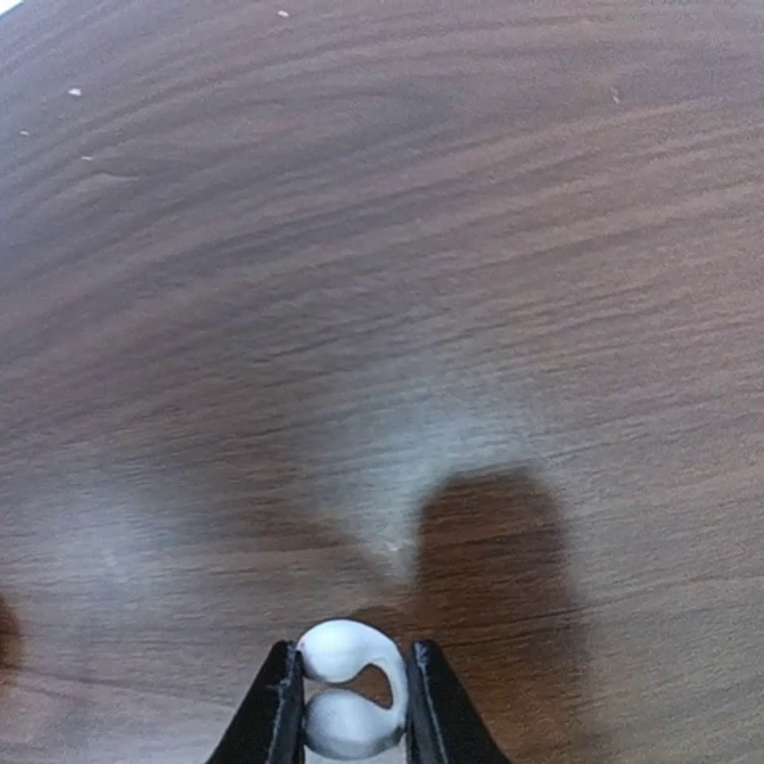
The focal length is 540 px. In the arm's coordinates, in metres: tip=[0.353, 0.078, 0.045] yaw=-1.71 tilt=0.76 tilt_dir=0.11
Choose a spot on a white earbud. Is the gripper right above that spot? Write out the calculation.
White earbud: pixel (349, 728)
Where the gripper would land: (354, 667)
Offset right in the picture ≈ 0.000 m
Offset up in the picture ≈ -0.012 m
Picture right, in the arm's axes = (cos(yaw), sin(yaw)) = (cos(-1.71), sin(-1.71)) = (-0.139, -0.990)
Picture up, in the arm's axes = (-sin(yaw), cos(yaw)) = (0.990, -0.139)
Move = offset right * picture right + offset up * picture up = 0.000 * (-0.139, -0.990) + (-0.012) * (0.990, -0.139) = (-0.012, 0.002) m
Target = tip + move = (0.353, 0.078) + (-0.012, 0.002) = (0.341, 0.080) m
Length of the move = sqrt((-0.012)^2 + 0.002^2) = 0.012 m
Lined up (within 0.02 m)? 0.012 < 0.02, so yes
